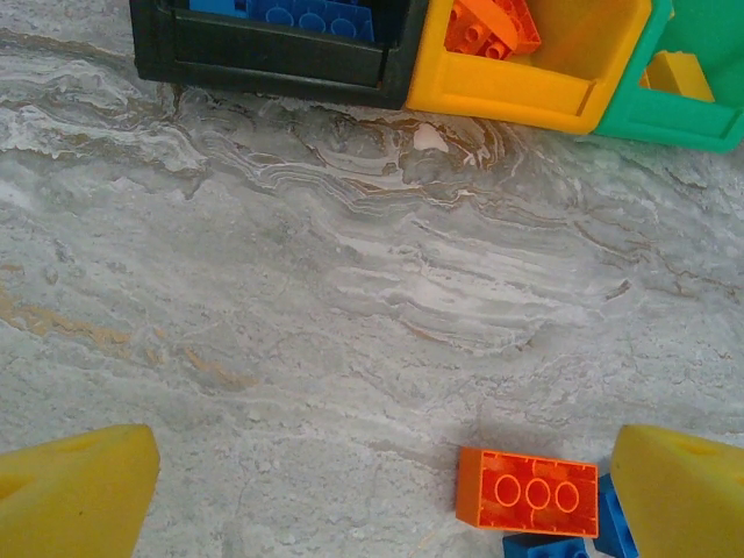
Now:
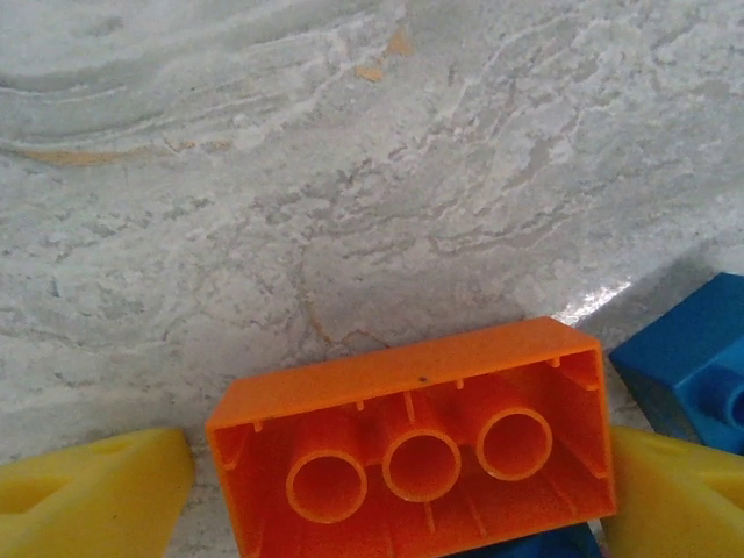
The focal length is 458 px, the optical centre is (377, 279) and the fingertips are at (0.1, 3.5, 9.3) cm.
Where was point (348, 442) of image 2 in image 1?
[515, 475]
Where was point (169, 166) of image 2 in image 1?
[451, 351]
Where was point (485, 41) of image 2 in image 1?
[555, 353]
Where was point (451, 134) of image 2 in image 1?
[539, 378]
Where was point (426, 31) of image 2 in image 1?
[538, 342]
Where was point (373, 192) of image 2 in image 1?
[511, 388]
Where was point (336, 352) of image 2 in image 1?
[483, 444]
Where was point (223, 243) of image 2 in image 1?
[459, 385]
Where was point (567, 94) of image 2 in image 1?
[576, 380]
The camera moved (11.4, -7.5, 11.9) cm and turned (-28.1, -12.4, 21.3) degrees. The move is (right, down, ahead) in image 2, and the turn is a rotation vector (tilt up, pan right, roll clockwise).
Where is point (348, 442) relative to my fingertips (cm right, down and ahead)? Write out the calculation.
Match in image 1: (515, 475)
Lens distortion: small
Corrected for the turn = (515, 475) rotated by (28.1, 12.4, -21.3) degrees = (645, 166)
Parallax in x = 645 − 348 = 297 px
Pixels from centre = 645 − 377 = 268 px
Depth = (focal length × move right − pixels from centre × move ahead) ÷ parallax = (458 × 11.4 − 268 × 11.9) ÷ 297 = (5221.2 − 3189.2) ÷ 297 = 2032 ÷ 297 = 6.8 cm
Right of the camera = (x − centre x) × depth ÷ focal length = (348 − 377) × 6.8 ÷ 458 = -0.4 cm
Down from the camera = (y − centre y) × depth ÷ focal length = (442 − 279) × 6.8 ÷ 458 = 2.4 cm
Offset = (right, down, depth) − fingertips = (-0.4, 2.4, 6.8) − (0.1, 3.5, 9.3) = (-0.5, -1.1, -2.5) cm
Between the fingers? no
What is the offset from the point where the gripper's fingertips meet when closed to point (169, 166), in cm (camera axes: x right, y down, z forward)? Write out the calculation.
Match in image 1: (451, 351)
Lens distortion: small
Corrected for the turn = (451, 351) rotated by (28.1, 12.4, -21.3) degrees = (545, 63)
Parallax in x = 545 − 169 = 376 px
Pixels from centre = 545 − 377 = 168 px
Depth = (focal length × move right − pixels from centre × move ahead) ÷ parallax = (458 × 11.4 − 168 × 11.9) ÷ 376 = (5221.2 − 1999.2) ÷ 376 = 3222 ÷ 376 = 8.6 cm
Right of the camera = (x − centre x) × depth ÷ focal length = (169 − 377) × 8.6 ÷ 458 = -3.9 cm
Down from the camera = (y − centre y) × depth ÷ focal length = (166 − 279) × 8.6 ÷ 458 = -2.1 cm
Offset = (right, down, depth) − fingertips = (-3.9, -2.1, 8.6) − (0.1, 3.5, 9.3) = (-4.0, -5.6, -0.7) cm
Between the fingers? no
